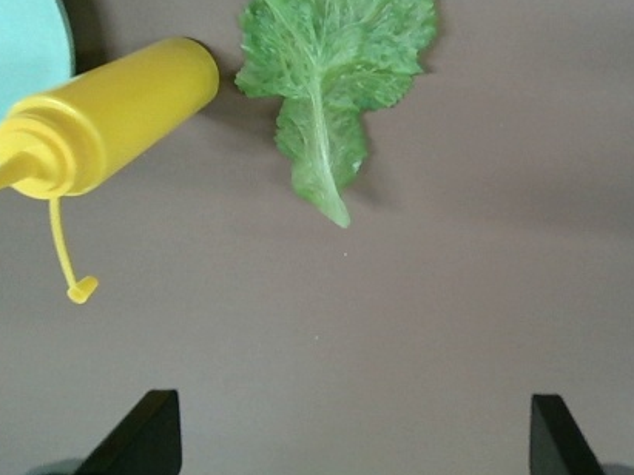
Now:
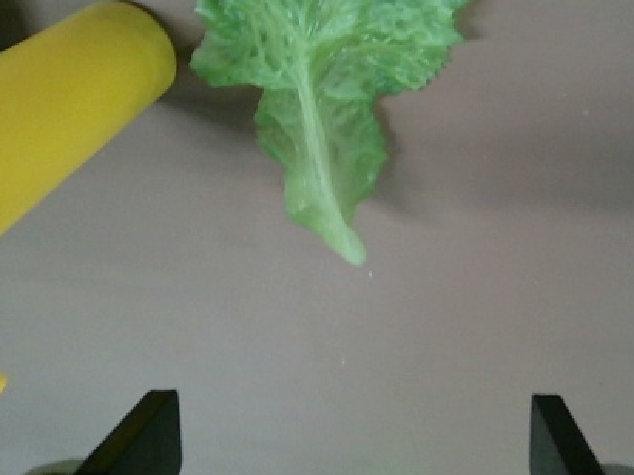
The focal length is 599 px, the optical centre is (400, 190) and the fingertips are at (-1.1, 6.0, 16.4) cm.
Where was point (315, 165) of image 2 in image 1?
[320, 151]
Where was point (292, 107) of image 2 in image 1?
[305, 112]
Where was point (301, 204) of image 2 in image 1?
[307, 180]
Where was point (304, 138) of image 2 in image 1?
[313, 133]
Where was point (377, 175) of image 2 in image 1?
[359, 166]
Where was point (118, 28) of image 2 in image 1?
[186, 53]
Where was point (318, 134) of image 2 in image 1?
[323, 131]
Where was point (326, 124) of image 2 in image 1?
[328, 125]
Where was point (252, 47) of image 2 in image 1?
[279, 71]
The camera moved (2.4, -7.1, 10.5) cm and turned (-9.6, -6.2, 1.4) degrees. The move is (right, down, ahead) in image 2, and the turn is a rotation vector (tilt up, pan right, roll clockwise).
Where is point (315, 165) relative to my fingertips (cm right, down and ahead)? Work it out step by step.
Match in image 1: (320, 151)
Lens distortion: small
Without the rotation = (320, 151) rotated by (9.6, 6.2, -1.4) degrees = (382, 50)
Disparity in y = 50 - 165 = -115 px
Pixels from centre = 50 - 190 = -140 px
Depth = (focal length * move down - pixels from centre * move ahead) / disparity = (599 * (-7.1) - (-140) * 10.5) / (-115) = (-4252.9 - (-1470)) / (-115) = -2782.9 / (-115) = 24.2 cm
Right of the camera = (x - centre x) * depth / focal length = (315 - 400) * 24.2 / 599 = -3.4 cm
Down from the camera = (y - centre y) * depth / focal length = (165 - 190) * 24.2 / 599 = -1.0 cm
From the fingertips = (right, down, depth) - fingertips = (-3.4, -1.0, 24.2) - (-1.1, 6.0, 16.4) = (-2.3, -7.0, 7.8) cm
Between the fingers? no
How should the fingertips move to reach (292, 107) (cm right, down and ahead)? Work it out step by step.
Match in image 1: (305, 112)
Lens distortion: small
Without the rotation = (305, 112) rotated by (9.6, 6.2, -1.4) degrees = (365, 10)
Disparity in y = 10 - 107 = -97 px
Pixels from centre = 10 - 190 = -180 px
Depth = (focal length * move down - pixels from centre * move ahead) / disparity = (599 * (-7.1) - (-180) * 10.5) / (-97) = (-4252.9 - (-1890)) / (-97) = -2362.9 / (-97) = 24.4 cm
Right of the camera = (x - centre x) * depth / focal length = (292 - 400) * 24.4 / 599 = -4.4 cm
Down from the camera = (y - centre y) * depth / focal length = (107 - 190) * 24.4 / 599 = -3.4 cm
From the fingertips = (right, down, depth) - fingertips = (-4.4, -3.4, 24.4) - (-1.1, 6.0, 16.4) = (-3.3, -9.4, 8.0) cm
Between the fingers? no
